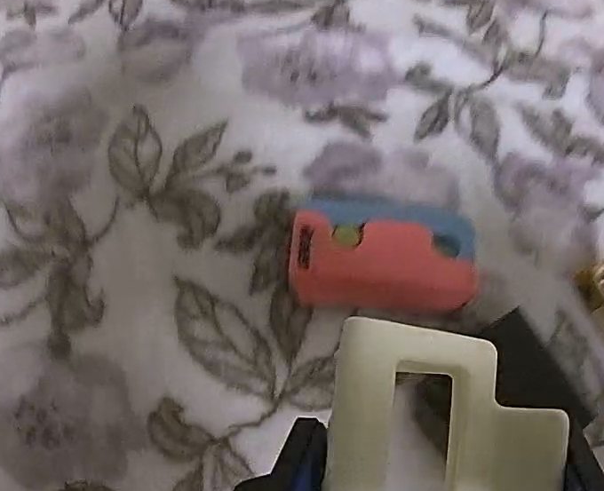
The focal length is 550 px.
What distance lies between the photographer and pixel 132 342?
0.204m

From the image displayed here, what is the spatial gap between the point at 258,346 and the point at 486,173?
0.128m

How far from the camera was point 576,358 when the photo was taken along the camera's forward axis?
0.203m

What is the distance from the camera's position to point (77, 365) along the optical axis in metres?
0.200

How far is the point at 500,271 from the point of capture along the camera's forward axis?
21.9 cm

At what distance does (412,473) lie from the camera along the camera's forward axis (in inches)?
7.28

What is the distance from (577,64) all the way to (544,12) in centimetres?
4.5

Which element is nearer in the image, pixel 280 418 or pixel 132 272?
pixel 280 418

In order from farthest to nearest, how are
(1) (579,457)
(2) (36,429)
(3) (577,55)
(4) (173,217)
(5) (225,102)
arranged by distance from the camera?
(3) (577,55) → (5) (225,102) → (4) (173,217) → (2) (36,429) → (1) (579,457)

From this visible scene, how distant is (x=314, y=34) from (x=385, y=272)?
0.133 meters

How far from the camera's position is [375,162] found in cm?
24.0

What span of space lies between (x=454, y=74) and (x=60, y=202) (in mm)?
199

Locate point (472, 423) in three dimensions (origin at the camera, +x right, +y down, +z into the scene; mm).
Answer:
(33, 36, 102)

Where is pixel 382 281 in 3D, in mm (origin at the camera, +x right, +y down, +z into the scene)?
(29, 13, 195)

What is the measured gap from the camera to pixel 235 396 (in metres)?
0.196

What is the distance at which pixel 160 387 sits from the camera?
197mm

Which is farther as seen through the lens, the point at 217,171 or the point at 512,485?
the point at 217,171

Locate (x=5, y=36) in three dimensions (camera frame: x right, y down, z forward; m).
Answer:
(-0.184, -0.124, 0.276)

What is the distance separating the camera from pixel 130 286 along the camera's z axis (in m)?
0.214

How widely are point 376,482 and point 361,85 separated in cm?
20.4

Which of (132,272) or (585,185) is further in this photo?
(585,185)

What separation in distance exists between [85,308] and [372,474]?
15.3 centimetres

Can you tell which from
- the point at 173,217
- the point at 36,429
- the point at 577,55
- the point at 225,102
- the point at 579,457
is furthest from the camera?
the point at 577,55
